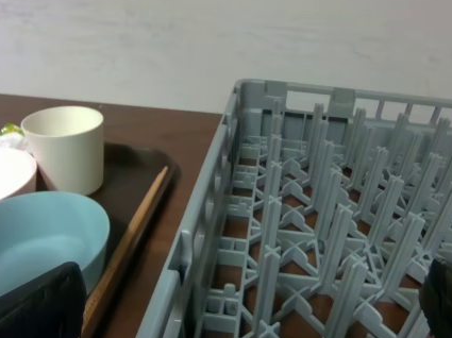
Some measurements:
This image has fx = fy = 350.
Is a light-blue bowl in the frame? Yes.
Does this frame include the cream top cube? No.
